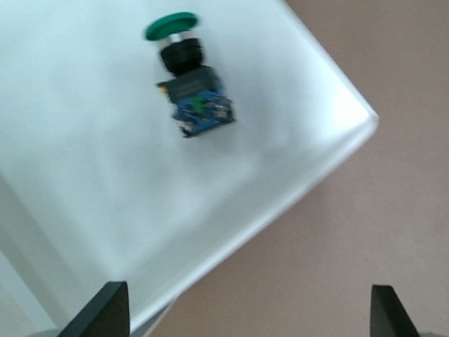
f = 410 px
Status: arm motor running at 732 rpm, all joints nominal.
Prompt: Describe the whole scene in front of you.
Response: A white tray with raised edges sits on a plain brownish surface. Inside it lies a push button with a green cap, a black collar and a blue lower part. Two dark gripper fingers show at the bottom of the view.

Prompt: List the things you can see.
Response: Green push button, white tray, brown surface, gripper fingers

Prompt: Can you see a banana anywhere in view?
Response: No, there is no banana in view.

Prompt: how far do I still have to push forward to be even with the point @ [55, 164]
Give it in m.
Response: 0.158 m ahead.

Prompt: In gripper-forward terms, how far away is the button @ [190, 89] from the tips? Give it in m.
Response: Something like 0.111 m.

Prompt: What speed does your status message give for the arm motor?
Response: The arm motor is running at 732 rpm.

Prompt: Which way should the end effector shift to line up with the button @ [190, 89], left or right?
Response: Left, as far as I can tell.

